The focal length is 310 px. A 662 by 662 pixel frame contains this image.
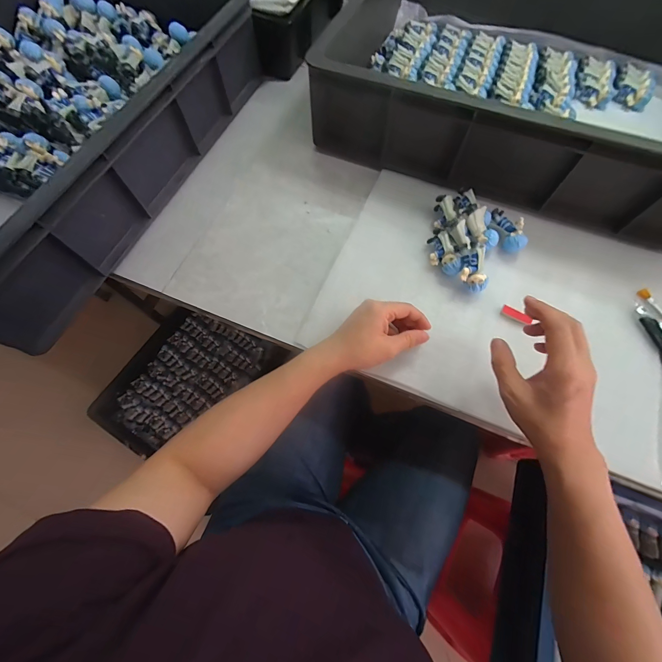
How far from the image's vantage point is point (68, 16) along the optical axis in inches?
20.82

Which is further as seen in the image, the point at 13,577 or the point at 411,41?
the point at 411,41

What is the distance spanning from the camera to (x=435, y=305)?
39.3 centimetres

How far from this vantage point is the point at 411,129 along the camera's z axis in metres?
0.416

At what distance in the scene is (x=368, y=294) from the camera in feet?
1.291

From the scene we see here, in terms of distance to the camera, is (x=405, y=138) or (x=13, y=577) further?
(x=405, y=138)

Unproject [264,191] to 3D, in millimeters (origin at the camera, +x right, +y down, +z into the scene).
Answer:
(-101, -212, 465)

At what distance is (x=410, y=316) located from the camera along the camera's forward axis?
13.23 inches

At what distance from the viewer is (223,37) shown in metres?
0.438

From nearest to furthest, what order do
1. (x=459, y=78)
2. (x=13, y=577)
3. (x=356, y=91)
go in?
(x=13, y=577) < (x=356, y=91) < (x=459, y=78)

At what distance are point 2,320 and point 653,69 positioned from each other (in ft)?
3.382

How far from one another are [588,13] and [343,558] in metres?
0.990

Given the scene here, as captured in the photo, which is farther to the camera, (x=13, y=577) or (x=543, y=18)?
(x=543, y=18)

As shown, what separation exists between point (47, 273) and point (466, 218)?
514mm

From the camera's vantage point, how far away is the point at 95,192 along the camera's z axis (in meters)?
0.347

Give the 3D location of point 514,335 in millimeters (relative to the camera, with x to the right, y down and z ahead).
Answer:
(224, 6, 372)

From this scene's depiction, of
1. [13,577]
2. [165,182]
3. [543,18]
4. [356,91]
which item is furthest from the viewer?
[543,18]

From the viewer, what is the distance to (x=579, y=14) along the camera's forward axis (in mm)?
580

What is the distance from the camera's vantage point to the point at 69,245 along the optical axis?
34.7 cm

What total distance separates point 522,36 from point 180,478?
88.5cm

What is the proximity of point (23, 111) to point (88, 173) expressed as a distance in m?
0.264

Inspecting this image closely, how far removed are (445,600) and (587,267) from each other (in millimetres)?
843

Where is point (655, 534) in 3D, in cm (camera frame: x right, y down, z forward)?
(51.5, 32.3, 48.4)
